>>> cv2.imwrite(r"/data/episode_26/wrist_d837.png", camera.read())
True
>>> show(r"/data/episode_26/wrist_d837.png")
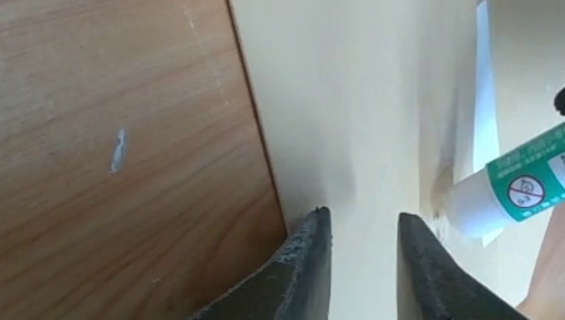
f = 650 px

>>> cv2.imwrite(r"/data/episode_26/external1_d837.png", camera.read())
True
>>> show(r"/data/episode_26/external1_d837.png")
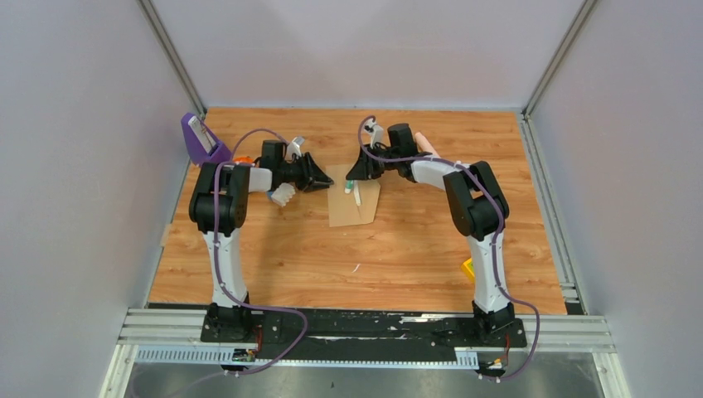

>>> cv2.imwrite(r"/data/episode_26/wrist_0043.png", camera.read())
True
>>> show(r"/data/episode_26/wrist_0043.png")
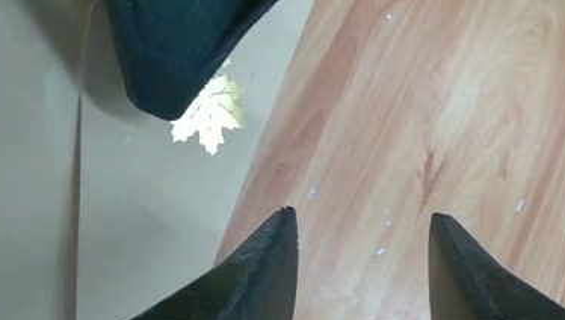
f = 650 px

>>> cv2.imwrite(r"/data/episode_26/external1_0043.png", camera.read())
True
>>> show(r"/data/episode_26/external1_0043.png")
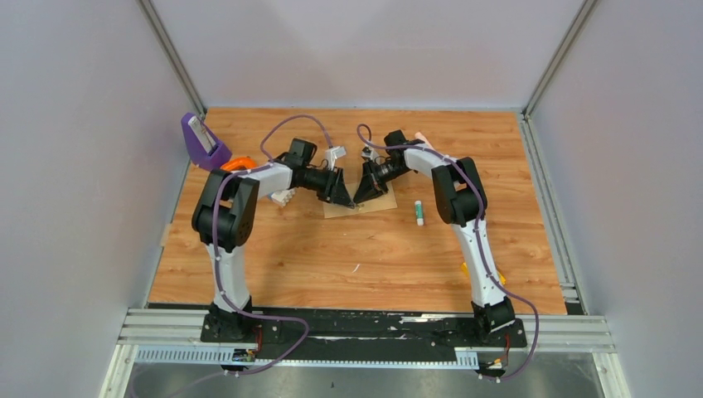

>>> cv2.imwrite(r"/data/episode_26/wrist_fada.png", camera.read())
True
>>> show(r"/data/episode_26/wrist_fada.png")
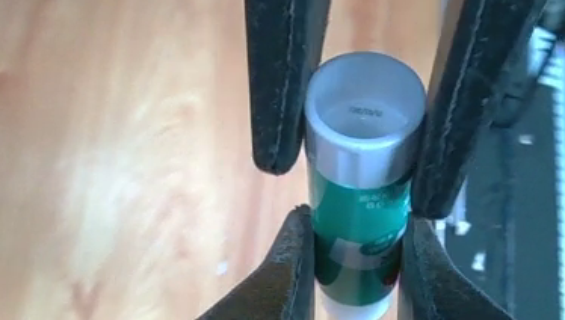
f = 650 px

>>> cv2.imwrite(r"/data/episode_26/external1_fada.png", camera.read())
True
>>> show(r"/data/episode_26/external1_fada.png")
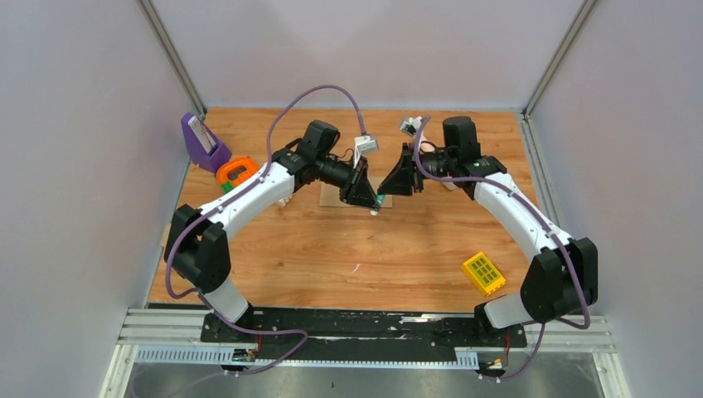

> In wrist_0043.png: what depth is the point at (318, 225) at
Its depth is about 21.0 cm.
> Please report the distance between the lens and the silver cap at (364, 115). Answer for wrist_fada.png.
About 9.9 cm from the camera.
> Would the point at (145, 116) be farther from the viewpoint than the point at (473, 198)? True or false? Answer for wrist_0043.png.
False.
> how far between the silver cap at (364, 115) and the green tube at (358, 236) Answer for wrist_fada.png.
Close to 2.7 cm.
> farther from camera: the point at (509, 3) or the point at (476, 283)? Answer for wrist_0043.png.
The point at (509, 3) is more distant.
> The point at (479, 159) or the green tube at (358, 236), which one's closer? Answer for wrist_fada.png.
Closer: the green tube at (358, 236)
